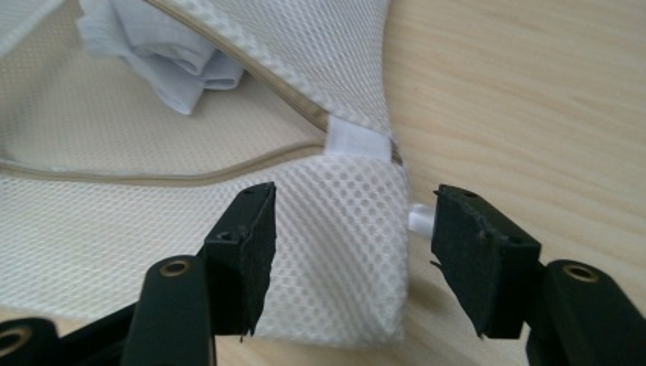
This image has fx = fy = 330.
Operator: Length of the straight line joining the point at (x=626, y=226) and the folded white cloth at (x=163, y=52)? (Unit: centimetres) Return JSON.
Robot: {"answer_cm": 23.6}
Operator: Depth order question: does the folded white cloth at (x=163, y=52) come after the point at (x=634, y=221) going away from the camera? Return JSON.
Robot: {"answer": true}
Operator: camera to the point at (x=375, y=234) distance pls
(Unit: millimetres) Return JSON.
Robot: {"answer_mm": 109}
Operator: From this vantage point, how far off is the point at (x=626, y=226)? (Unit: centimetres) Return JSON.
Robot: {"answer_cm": 13.9}
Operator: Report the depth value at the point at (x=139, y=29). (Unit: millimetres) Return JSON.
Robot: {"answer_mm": 171}
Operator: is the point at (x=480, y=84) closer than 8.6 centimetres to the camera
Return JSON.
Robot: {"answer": false}
